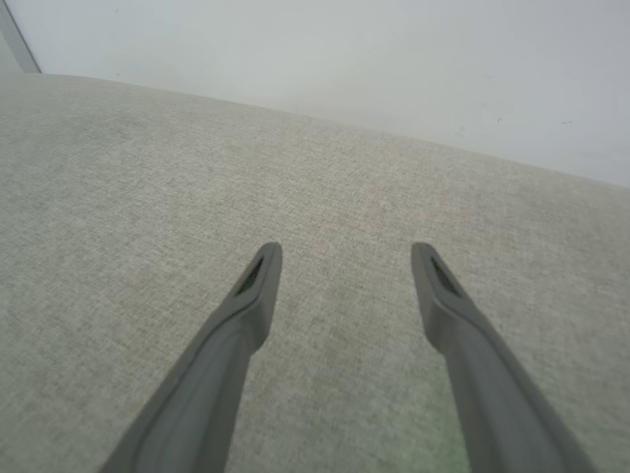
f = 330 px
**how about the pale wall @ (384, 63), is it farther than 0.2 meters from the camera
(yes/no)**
Yes.

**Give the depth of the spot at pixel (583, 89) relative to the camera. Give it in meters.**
Roughly 0.32 meters.

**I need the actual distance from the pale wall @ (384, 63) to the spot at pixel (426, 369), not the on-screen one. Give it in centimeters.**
Roughly 40 centimeters.

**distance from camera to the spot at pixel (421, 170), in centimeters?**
Roughly 21 centimeters.

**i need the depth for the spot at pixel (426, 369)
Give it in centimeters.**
Roughly 11 centimeters.

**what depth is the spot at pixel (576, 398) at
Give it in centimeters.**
Roughly 10 centimeters.

